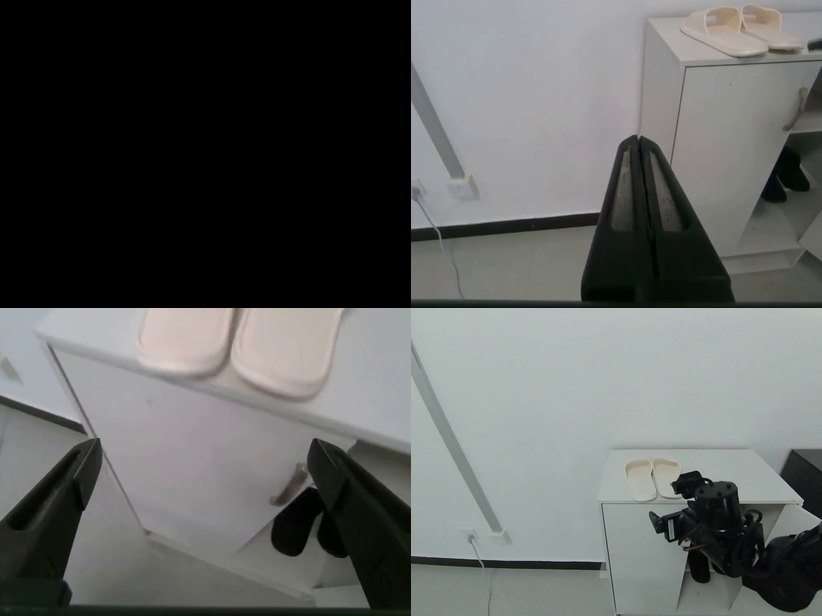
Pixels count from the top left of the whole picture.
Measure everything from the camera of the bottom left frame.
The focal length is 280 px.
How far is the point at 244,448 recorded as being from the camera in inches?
12.01

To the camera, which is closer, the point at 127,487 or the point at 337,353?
the point at 337,353

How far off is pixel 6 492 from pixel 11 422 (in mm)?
326

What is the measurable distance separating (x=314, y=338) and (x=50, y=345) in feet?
0.77

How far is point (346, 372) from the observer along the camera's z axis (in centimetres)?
25.5

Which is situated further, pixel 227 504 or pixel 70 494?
pixel 227 504

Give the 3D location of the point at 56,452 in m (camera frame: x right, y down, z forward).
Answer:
(-0.629, -0.038, 1.152)

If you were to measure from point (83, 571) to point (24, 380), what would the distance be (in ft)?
2.40

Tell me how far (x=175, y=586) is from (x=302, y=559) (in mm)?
440

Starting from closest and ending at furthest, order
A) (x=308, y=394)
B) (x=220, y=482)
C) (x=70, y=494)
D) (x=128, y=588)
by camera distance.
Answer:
1. (x=70, y=494)
2. (x=308, y=394)
3. (x=220, y=482)
4. (x=128, y=588)

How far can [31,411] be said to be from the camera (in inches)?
46.29

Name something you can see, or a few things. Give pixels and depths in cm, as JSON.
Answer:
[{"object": "black slippers", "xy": [309, 521], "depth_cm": 68.5}]

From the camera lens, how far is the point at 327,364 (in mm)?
235

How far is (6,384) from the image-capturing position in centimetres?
105.5

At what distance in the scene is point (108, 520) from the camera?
1064 millimetres

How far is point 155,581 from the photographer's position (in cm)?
99.6

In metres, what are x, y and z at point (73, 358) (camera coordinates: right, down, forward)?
(-0.124, -0.098, 0.257)

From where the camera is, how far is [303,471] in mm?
298
